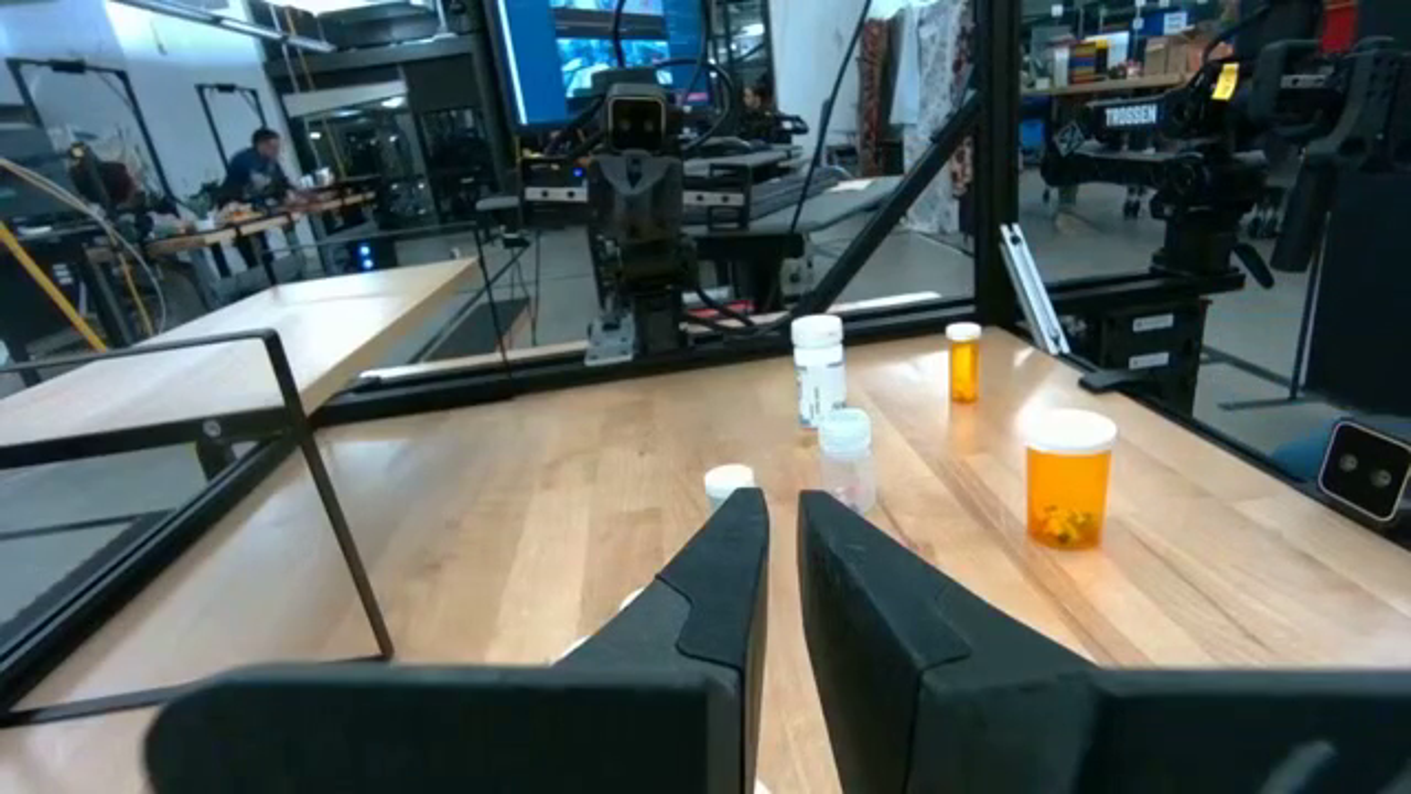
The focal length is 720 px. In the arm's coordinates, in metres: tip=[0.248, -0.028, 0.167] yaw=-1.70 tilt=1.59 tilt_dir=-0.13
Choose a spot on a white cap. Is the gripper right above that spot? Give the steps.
White cap: pixel (1070, 431)
Spot straight below the gripper: below the picture
Offset right in the picture ≈ 0.168 m
Offset up in the picture ≈ 0.252 m
Picture right, in the arm's axes = (cos(yaw), sin(yaw)) = (cos(-1.70), sin(-1.70)) = (-0.129, -0.992)
Picture up, in the arm's axes = (-sin(yaw), cos(yaw)) = (0.992, -0.129)
Move = offset right · picture right + offset up · picture up = 0.168 · (-0.129, -0.992) + 0.252 · (0.992, -0.129) = (0.228, -0.199) m
New position = tip + move = (0.248, -0.028) + (0.228, -0.199) = (0.476, -0.227) m
Length of the move = √(0.228² + (-0.199)²) = 0.303 m
Lined up (within 0.02 m)? 0.303 ≥ 0.02, so no
